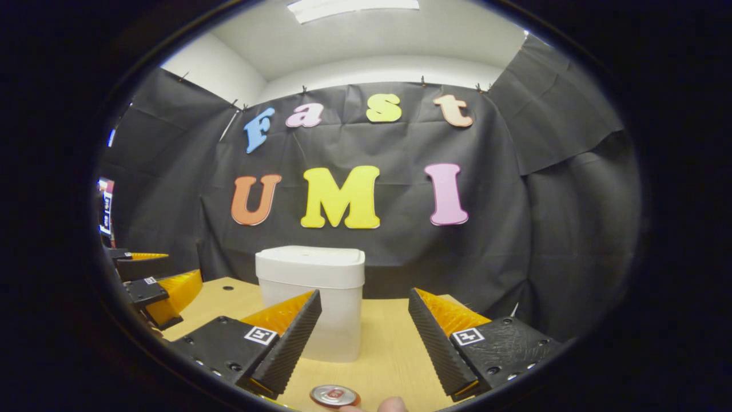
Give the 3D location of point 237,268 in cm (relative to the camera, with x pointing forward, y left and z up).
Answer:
(75.5, 71.1, -34.1)

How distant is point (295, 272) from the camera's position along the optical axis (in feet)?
0.90

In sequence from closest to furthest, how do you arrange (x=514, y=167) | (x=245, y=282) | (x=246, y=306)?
(x=246, y=306)
(x=514, y=167)
(x=245, y=282)

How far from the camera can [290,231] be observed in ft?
2.55

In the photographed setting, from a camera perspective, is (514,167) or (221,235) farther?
(221,235)

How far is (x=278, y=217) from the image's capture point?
79.2cm

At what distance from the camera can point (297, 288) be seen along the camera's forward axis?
0.885 ft

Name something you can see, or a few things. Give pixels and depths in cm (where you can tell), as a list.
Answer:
- pop can [335, 395]
- bin [335, 313]: 27.7 cm
- table [389, 343]: 38.4 cm

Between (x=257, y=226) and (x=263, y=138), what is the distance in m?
0.60

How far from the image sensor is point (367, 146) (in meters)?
0.82

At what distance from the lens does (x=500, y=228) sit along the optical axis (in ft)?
2.17

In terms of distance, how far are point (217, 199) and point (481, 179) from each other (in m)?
1.42

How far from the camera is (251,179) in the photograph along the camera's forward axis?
0.84 meters

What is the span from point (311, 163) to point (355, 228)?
0.41 meters

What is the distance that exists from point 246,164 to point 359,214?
76.8 cm

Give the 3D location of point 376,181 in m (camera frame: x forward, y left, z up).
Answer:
(0.785, -0.030, 0.155)

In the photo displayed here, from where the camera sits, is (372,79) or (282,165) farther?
(372,79)

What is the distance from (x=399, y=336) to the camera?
416 millimetres
